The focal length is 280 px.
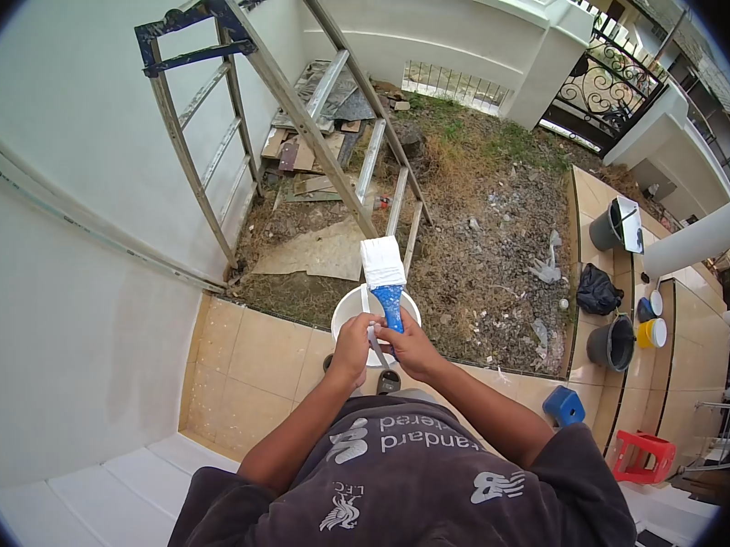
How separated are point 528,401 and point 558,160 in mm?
1945

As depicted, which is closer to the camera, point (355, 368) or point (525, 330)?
point (355, 368)

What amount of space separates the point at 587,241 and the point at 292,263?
6.805ft

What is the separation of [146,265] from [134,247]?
0.381 feet

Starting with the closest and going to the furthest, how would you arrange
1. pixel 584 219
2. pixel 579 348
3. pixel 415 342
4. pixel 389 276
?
pixel 415 342
pixel 389 276
pixel 579 348
pixel 584 219

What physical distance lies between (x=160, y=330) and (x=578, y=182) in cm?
299.4

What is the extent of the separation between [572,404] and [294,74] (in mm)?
2883

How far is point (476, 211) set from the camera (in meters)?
1.697

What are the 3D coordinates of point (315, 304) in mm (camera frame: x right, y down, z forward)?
(-268, 169, 1513)

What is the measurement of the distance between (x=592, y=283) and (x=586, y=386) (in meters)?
0.689

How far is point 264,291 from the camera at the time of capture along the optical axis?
1522mm

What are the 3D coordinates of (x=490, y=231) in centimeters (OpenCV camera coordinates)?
(80.1, -27.1, 165.5)

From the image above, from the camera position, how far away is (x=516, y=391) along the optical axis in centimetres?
134.3

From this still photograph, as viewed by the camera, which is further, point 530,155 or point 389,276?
point 530,155

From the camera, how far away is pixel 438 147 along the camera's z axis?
167.2 cm

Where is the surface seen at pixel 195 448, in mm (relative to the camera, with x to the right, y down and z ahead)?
(-878, 915, 1052)

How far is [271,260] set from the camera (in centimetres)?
159.9

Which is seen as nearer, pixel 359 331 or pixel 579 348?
pixel 359 331

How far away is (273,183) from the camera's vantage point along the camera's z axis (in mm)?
1766

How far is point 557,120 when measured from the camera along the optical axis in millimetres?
1720

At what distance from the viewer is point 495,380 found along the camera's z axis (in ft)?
4.465

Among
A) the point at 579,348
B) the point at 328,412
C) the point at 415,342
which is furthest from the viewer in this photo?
the point at 579,348

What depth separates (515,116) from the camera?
6.062ft
